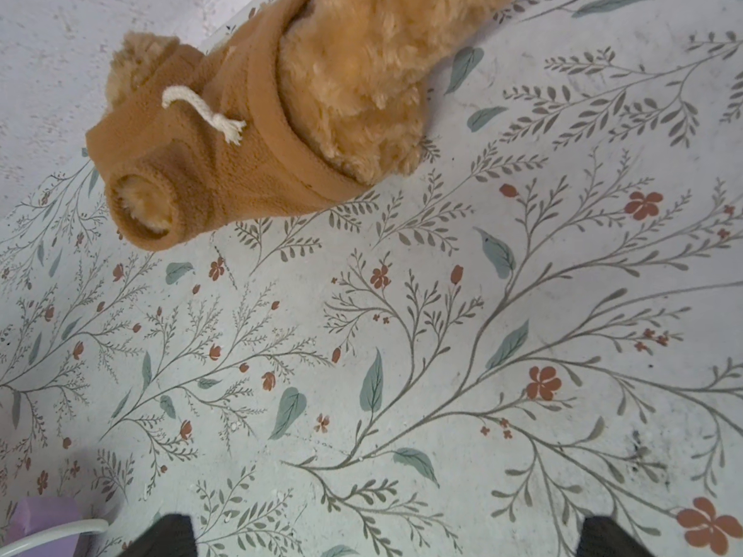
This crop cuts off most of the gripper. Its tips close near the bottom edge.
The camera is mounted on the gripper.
### How far left or right should I steer the arm to line up with the strip near (37, 547)?
1. right 22.6 cm
2. left 22.6 cm
2

### How far must the jaws travel forward to reach the level of the strip near (37, 547)?
1. 6.0 cm
2. 20.9 cm
3. 3.2 cm
4. 11.2 cm
4

### up or down, end-effector frame, gripper line to the strip near (37, 547), how far
1. up 16.5 cm
2. down 16.5 cm
2

